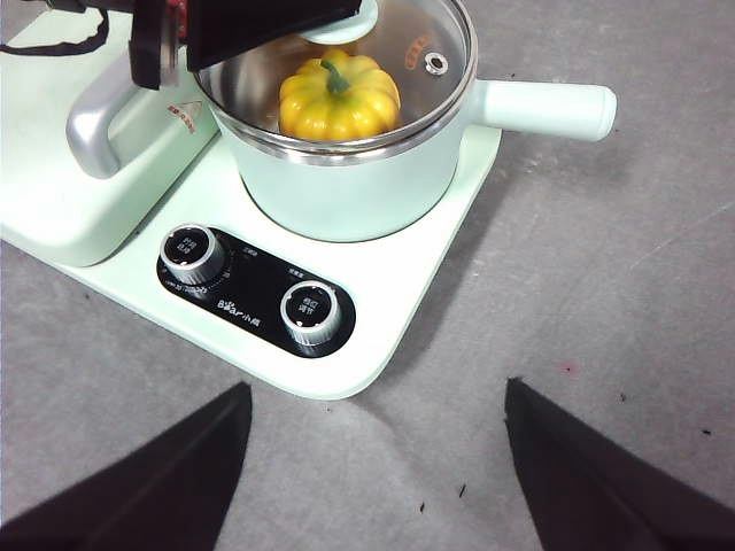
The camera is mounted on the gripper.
Of the pumpkin at 339,96 and the steamer at 346,185, the one with the larger depth is the pumpkin.
Of the surface at 678,28 and the surface at 685,310, the one with the larger depth is the surface at 678,28.
Of the surface at 357,270 and the surface at 527,156, the one with the larger depth is the surface at 527,156.
Of the surface at 396,239 and the surface at 629,238, the one with the larger depth is the surface at 629,238.
Measured from the camera, the surface at 7,140 is 33.4 centimeters away.
